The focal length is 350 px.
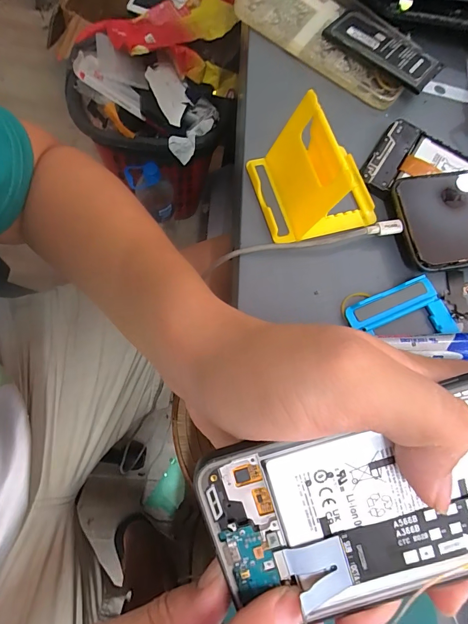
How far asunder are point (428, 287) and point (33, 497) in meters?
0.425

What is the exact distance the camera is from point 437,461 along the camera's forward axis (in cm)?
10.8

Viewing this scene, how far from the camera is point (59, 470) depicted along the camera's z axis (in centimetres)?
38.2

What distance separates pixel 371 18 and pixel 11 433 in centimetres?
48.5

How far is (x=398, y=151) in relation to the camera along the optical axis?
270 mm

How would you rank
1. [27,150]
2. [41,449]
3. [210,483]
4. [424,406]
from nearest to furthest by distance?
[424,406]
[210,483]
[27,150]
[41,449]

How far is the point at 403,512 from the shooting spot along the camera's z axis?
0.430ft

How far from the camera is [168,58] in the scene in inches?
26.20

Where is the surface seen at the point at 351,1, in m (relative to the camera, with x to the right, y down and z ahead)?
(0.101, -0.269, 0.301)

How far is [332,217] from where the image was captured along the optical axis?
254 mm

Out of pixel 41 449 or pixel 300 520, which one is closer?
pixel 300 520

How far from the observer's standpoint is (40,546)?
36.8cm

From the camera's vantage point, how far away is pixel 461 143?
0.295 meters

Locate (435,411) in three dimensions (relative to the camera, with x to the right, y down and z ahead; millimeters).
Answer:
(61, 30, 105)

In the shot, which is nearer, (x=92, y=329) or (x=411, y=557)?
(x=411, y=557)

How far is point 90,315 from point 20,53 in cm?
125.5

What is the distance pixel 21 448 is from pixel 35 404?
67 millimetres

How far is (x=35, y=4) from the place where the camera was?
1189 mm

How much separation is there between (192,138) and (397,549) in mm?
712

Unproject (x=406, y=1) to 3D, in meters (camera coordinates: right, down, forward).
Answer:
(0.147, -0.264, 0.296)

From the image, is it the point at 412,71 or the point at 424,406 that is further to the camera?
the point at 412,71

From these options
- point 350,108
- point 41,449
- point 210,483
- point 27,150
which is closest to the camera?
point 210,483

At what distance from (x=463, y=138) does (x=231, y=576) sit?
0.356 m
